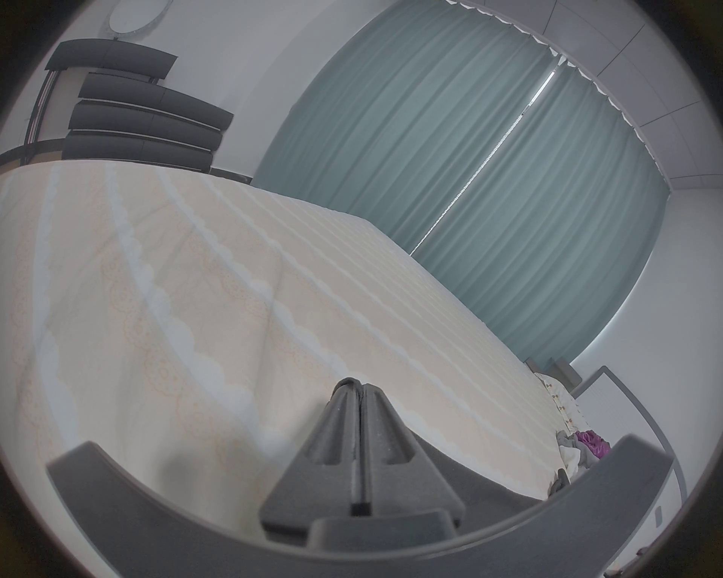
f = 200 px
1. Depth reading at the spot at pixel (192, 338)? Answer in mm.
88 millimetres
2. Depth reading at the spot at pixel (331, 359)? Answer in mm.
147 millimetres
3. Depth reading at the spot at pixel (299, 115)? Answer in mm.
1385 millimetres
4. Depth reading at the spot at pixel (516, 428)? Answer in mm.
242 millimetres
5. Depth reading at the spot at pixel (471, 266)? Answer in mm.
1245 millimetres
